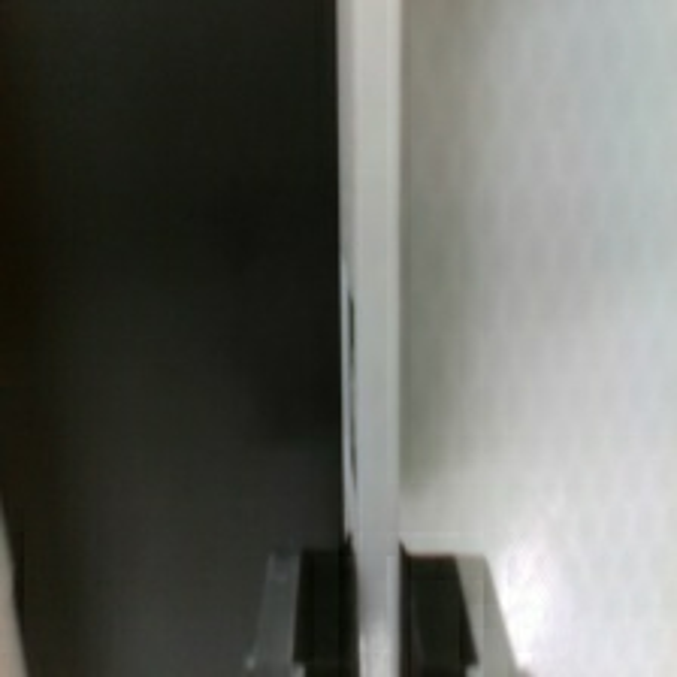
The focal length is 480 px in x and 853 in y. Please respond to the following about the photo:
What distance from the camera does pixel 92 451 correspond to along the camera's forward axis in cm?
12.1

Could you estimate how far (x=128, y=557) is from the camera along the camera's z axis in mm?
126

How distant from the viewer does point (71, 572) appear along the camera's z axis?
125 mm

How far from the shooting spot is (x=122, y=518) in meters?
0.124

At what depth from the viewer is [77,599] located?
126 mm

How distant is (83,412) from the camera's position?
4.71 inches
